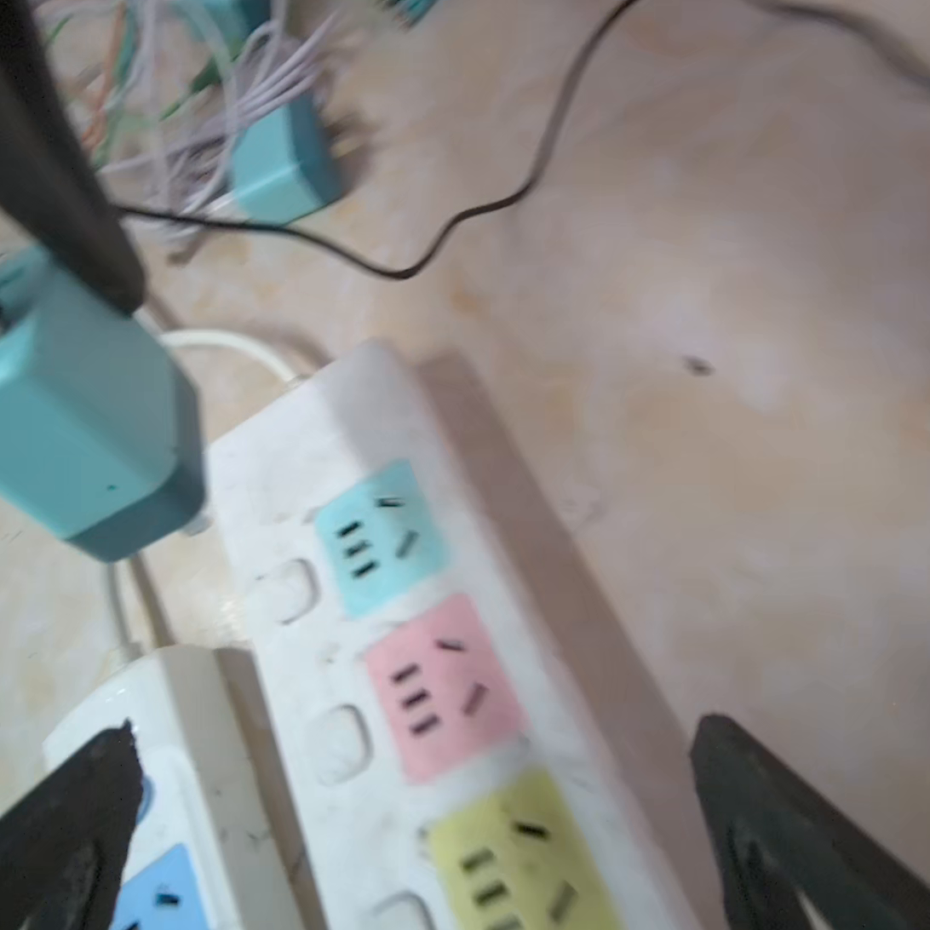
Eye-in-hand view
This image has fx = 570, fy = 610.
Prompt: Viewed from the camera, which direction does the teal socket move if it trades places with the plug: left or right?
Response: left

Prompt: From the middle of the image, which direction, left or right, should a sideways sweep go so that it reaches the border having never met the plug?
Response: right

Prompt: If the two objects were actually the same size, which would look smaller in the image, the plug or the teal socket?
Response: the teal socket

